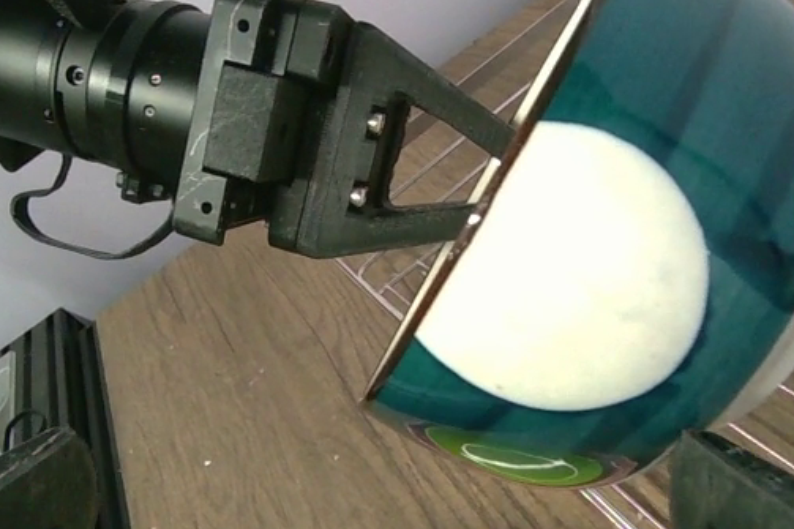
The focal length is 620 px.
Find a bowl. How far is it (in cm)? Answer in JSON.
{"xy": [640, 277], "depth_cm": 8.3}
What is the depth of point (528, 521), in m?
0.322
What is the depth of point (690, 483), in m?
0.088
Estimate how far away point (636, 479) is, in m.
0.313
